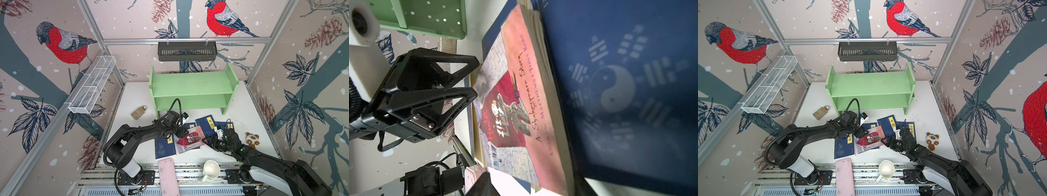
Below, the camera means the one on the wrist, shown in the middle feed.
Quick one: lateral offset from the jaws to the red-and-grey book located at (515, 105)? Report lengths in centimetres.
left by 1.2
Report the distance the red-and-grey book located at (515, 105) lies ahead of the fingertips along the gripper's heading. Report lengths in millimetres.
50
